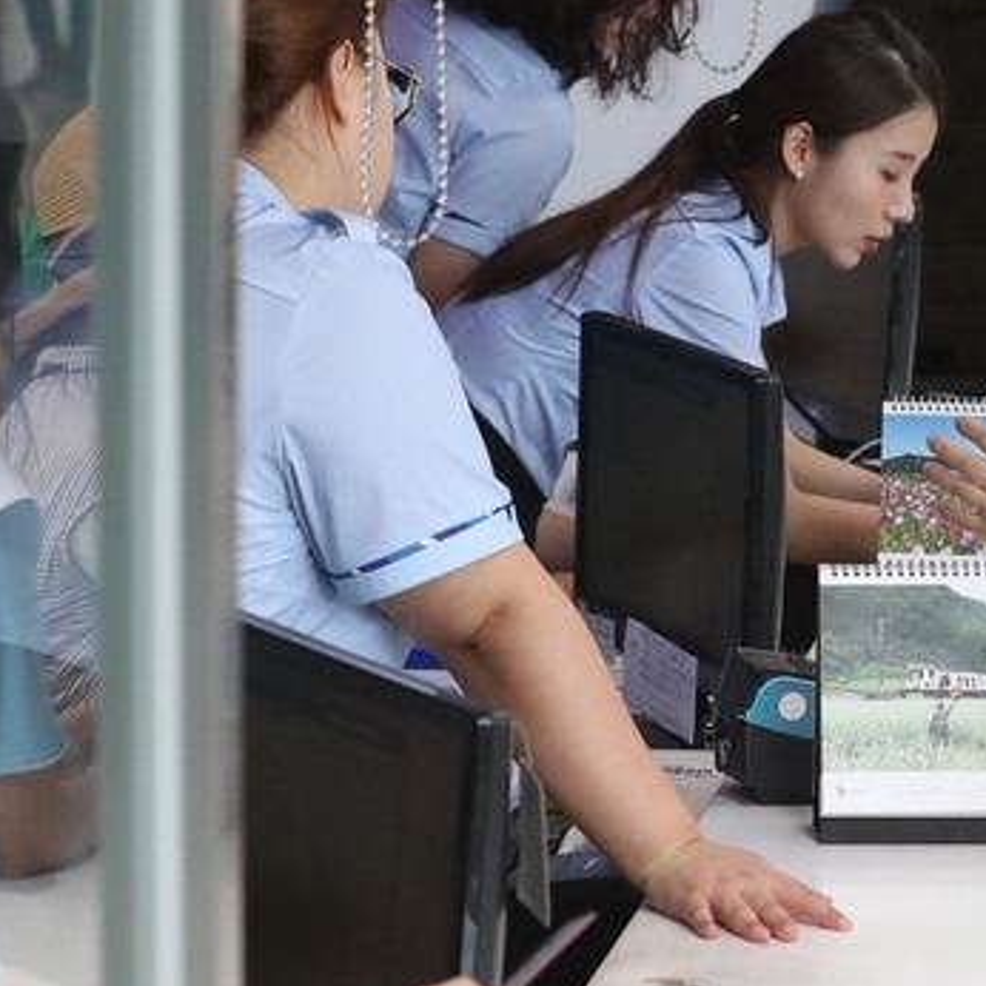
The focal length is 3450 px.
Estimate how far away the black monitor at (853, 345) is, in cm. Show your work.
Opposite edges: (899, 227), (876, 448)
Actual size ≈ 29.1 cm
Size in the image = √((899 - 876)² + (448 - 227)²) = 222 px
Depth = focal length · actual size / size in the image = 3450 · 29.1 / 222 = 452.2 cm
